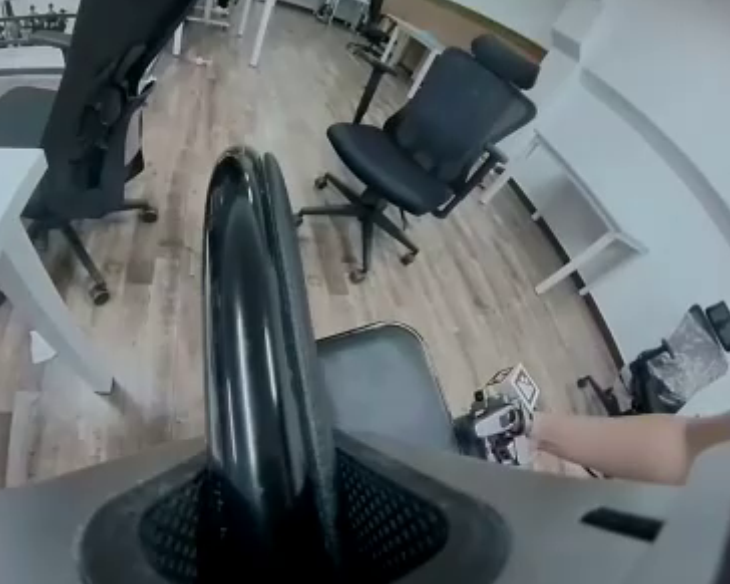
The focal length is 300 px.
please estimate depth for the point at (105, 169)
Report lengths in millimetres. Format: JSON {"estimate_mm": 525}
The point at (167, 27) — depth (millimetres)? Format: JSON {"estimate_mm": 454}
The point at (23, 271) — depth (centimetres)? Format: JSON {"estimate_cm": 21.2}
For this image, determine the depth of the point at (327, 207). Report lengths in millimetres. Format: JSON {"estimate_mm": 1371}
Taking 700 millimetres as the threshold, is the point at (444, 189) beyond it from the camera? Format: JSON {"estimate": true}
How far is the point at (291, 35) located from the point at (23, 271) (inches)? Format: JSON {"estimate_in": 188.2}
